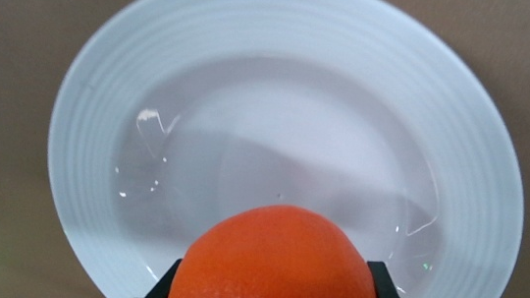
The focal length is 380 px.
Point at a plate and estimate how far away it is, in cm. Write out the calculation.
Position in the image: (238, 90)
Edges: (51, 123), (516, 163)
Span in the image = √((516 - 51)² + (163 - 123)²) = 467 px
Physical span ≈ 19.8 cm
Distance = focal length · physical span / span in the image = 380 · 19.8 / 467 = 16.1 cm
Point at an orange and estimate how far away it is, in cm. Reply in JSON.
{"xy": [272, 297], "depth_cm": 10.8}
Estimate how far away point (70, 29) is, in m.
0.19
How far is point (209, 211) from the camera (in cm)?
20.1
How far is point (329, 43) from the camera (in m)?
0.14
